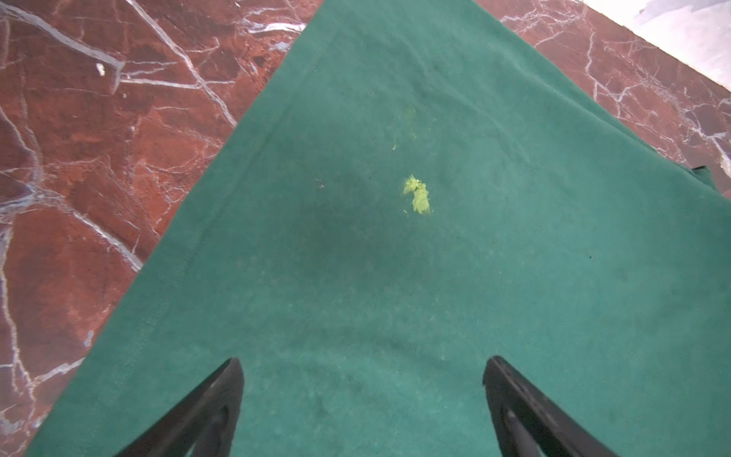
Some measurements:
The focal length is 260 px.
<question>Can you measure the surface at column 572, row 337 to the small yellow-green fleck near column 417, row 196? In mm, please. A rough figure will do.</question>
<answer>167mm</answer>
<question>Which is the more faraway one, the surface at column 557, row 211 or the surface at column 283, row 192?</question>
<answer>the surface at column 557, row 211</answer>
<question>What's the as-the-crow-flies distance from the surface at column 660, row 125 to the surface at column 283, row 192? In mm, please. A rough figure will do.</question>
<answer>396mm</answer>
